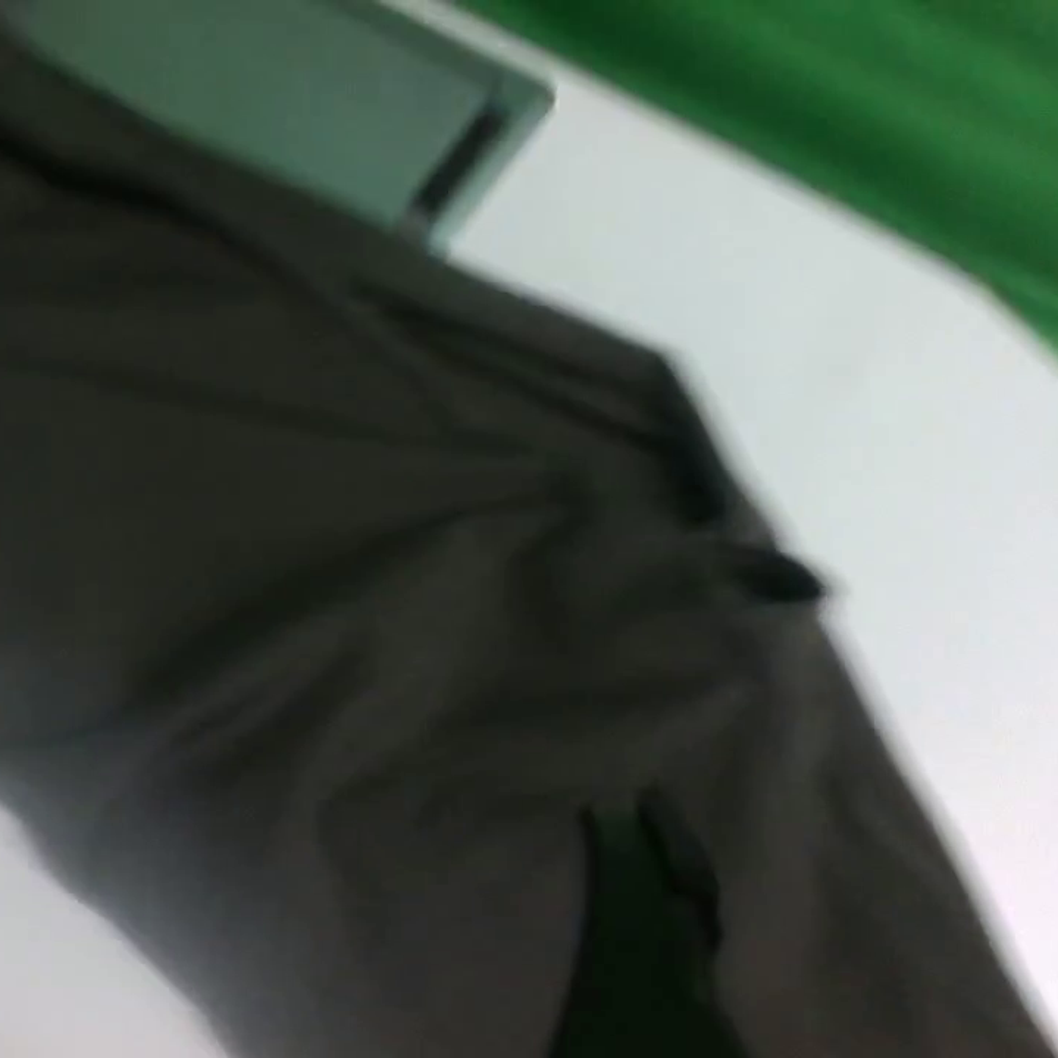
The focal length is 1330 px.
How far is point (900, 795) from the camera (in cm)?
39.9
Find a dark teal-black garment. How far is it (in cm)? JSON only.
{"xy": [275, 545], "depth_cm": 41.0}
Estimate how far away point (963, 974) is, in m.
0.370
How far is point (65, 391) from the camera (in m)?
0.433
